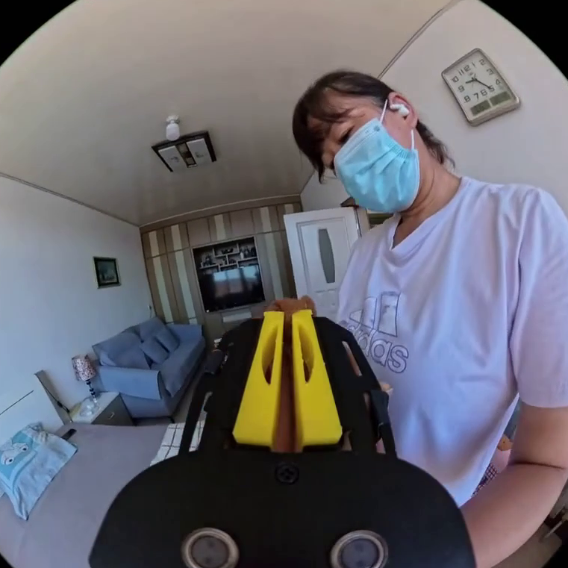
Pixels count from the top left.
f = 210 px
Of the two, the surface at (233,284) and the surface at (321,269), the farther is the surface at (233,284).
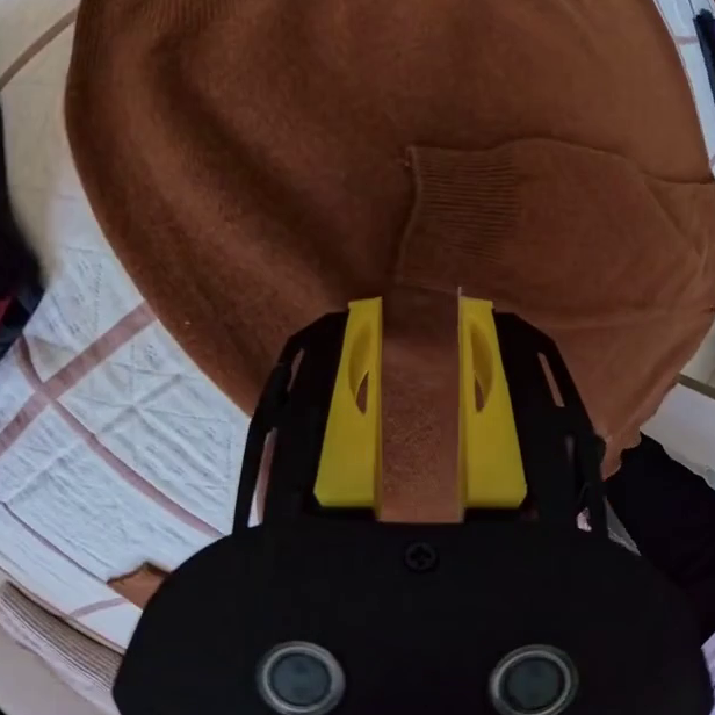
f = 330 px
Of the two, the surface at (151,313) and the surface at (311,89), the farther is the surface at (151,313).
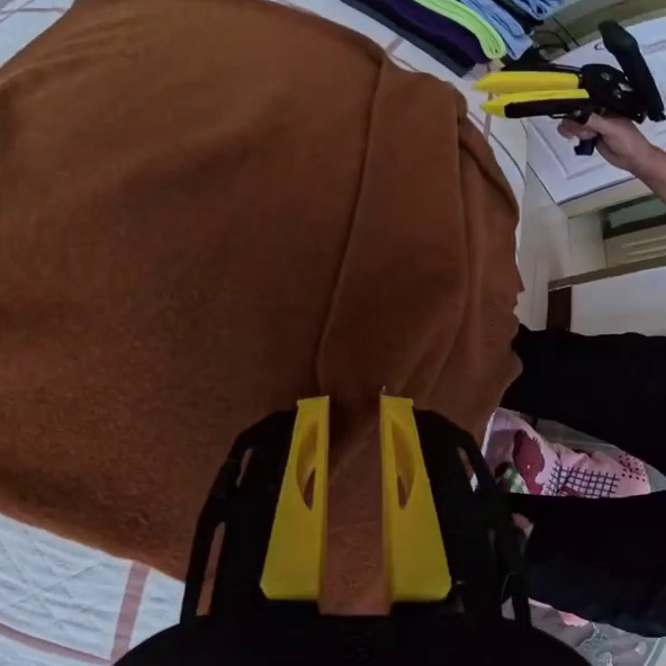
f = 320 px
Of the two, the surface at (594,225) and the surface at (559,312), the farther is the surface at (594,225).
